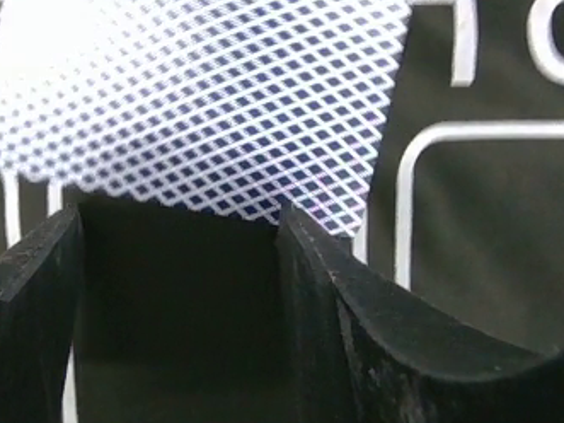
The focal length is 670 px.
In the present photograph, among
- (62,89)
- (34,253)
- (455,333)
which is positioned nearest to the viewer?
(455,333)

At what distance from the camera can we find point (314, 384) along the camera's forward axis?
0.113 m

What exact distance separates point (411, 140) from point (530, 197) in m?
0.030

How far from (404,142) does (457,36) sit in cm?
2.6

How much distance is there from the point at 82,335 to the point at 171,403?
0.087ft

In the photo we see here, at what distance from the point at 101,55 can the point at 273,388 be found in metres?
0.087

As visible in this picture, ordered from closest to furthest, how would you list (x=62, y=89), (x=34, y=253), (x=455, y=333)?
1. (x=455, y=333)
2. (x=34, y=253)
3. (x=62, y=89)

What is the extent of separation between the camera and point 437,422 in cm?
5.6

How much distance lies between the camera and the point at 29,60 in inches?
5.56

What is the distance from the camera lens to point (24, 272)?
0.344 feet

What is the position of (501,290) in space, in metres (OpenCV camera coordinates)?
(0.050, 0.018, 0.162)

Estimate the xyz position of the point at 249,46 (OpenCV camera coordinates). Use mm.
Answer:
(-7, -36, 145)

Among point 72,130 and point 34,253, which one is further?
point 72,130

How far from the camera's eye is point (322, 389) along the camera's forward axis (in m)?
0.106

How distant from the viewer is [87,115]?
0.145m

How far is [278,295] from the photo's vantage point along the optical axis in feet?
0.519

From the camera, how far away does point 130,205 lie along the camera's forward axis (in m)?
0.151

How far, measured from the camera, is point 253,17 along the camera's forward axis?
143 mm

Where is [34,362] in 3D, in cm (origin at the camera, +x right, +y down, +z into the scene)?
(-4.0, 2.4, 10.7)

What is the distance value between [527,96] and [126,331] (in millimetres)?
105

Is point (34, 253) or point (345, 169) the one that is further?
point (345, 169)

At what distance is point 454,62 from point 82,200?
8.9 centimetres

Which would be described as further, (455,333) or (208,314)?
(208,314)
